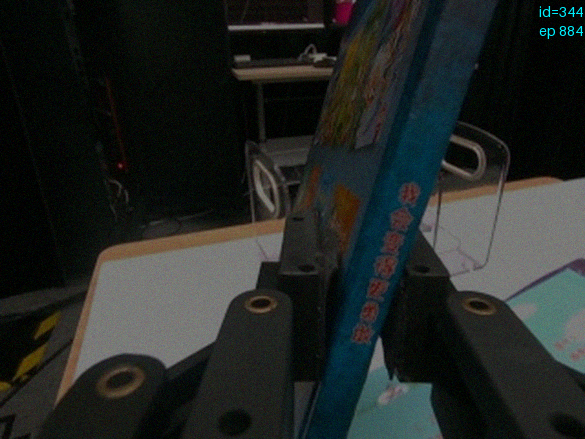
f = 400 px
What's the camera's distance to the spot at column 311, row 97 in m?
Depth: 2.04m.
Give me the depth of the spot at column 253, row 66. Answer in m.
The camera is 1.63m from the spot at column 253, row 66.
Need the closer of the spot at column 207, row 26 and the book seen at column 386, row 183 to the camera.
Looks like the book seen at column 386, row 183.
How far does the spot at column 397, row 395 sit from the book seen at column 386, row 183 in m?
Around 0.25m, point to point.
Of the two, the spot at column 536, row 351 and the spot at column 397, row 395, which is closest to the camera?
The spot at column 536, row 351.
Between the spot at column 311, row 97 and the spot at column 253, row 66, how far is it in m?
Best guess: 0.49m.
